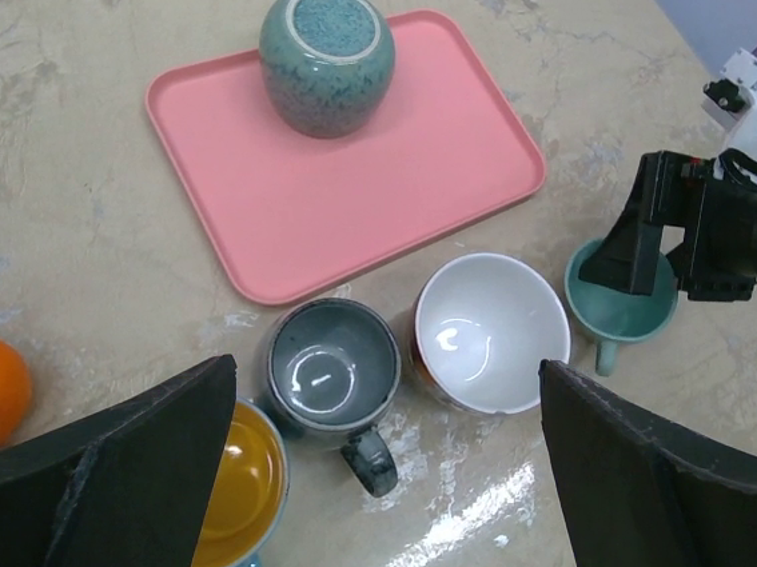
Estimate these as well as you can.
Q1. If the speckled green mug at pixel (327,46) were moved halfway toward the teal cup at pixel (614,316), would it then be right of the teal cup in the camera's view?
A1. no

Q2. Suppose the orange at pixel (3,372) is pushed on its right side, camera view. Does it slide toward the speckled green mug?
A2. no

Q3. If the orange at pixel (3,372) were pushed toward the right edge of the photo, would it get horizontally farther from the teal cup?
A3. no

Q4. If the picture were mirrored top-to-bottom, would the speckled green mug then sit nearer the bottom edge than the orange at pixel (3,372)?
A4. yes

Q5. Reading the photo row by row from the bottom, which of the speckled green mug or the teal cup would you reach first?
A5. the teal cup

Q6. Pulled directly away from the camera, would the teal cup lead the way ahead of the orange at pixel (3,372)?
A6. yes

